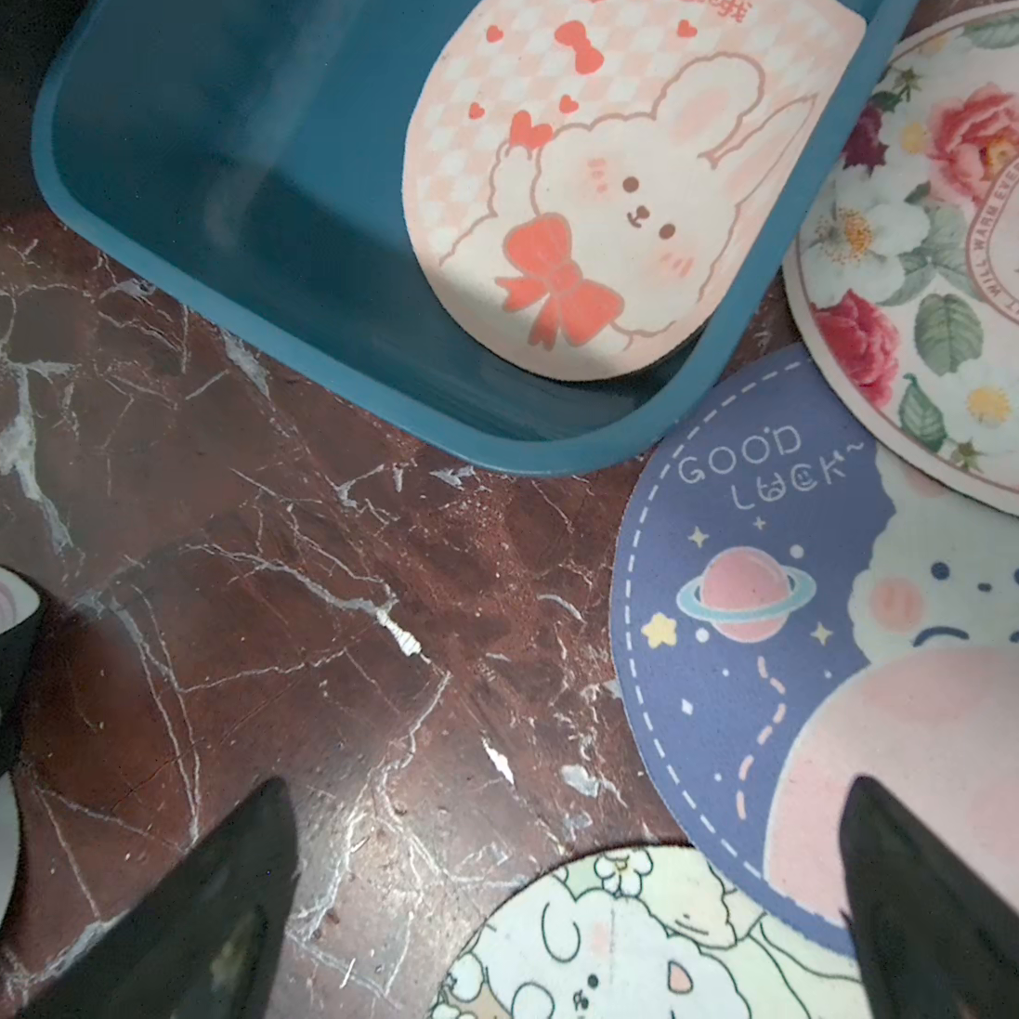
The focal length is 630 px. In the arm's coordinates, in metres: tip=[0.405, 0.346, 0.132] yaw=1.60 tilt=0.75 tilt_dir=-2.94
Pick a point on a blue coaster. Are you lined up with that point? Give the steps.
Blue coaster: pixel (942, 676)
Going straight down, the gripper lands at: (620, 721)
Gap right in the picture ~ 0.096 m
Gap up in the picture ~ 0.015 m
Picture right, in the arm's axes = (cos(yaw), sin(yaw)) = (cos(1.60), sin(1.60)) = (-0.029, 1.000)
Picture up, in the arm's axes = (-sin(yaw), cos(yaw)) = (-1.000, -0.029)
Move = gap right * picture right + gap up * picture up = 0.096 * (-0.029, 1.000) + 0.015 * (-1.000, -0.029) = (-0.018, 0.096) m
New position = tip + move = (0.405, 0.346) + (-0.018, 0.096) = (0.387, 0.442) m
Distance to move = sqrt((-0.018)**2 + 0.096**2) = 0.098 m
Lined up (within 0.02 m)? 0.098 >= 0.02, so no
